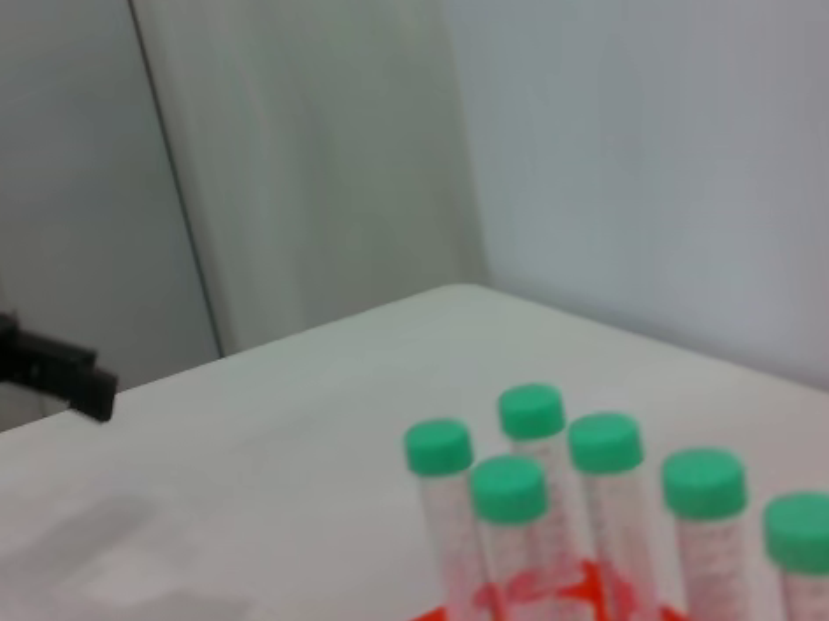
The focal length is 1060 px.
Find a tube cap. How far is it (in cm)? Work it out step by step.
Pixel: (599, 444)
Edge pixels: (572, 449), (639, 438)
Size in pixels = √((639 - 572)² + (449 - 438)²) = 68 px
Actual size ≈ 2.0 cm
Distance = focal length × actual size / size in pixels = 1060 × 2.0 / 68 = 31.2 cm
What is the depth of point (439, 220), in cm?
113.0
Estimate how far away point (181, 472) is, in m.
0.672
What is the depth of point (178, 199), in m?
2.090
